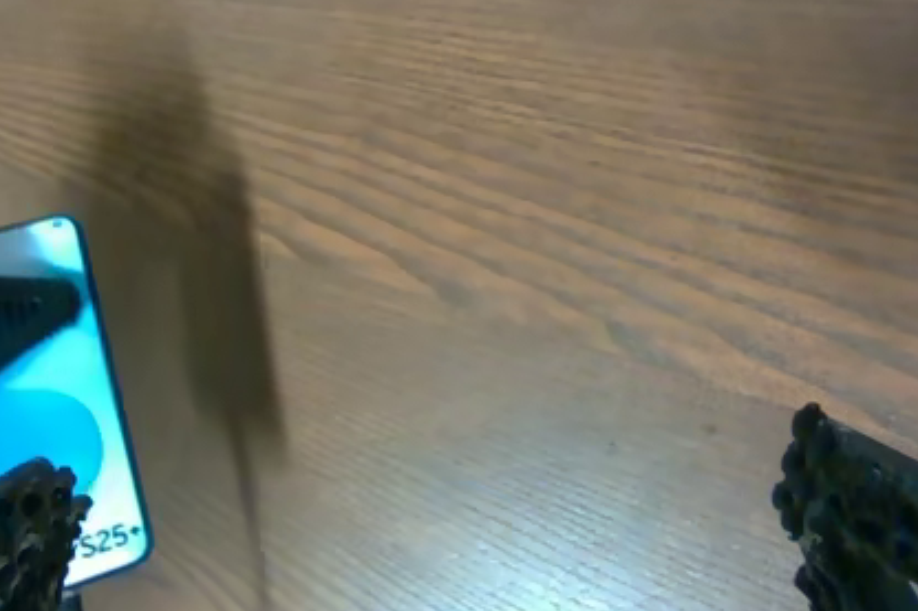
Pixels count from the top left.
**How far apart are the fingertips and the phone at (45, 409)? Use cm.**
Around 25.2cm, I'd say.

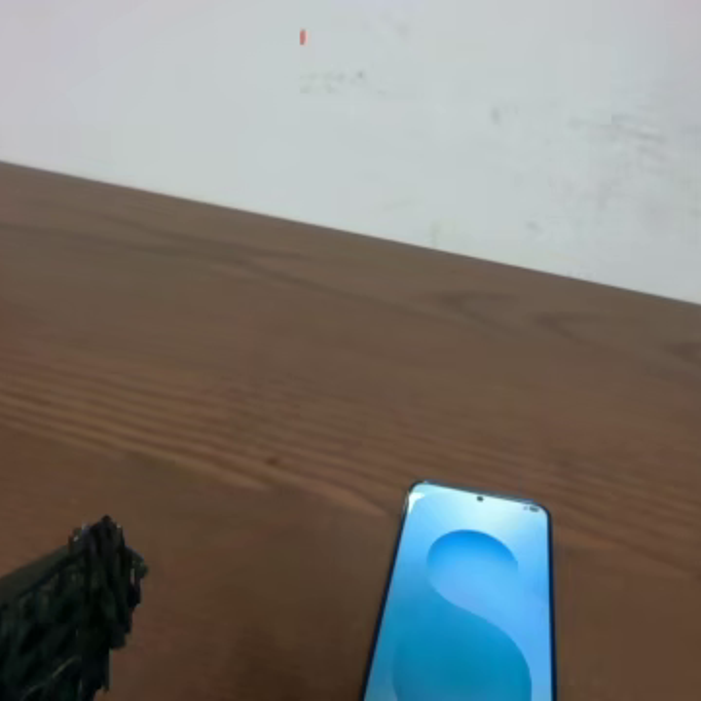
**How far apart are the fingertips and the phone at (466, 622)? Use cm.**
Around 19.3cm, I'd say.

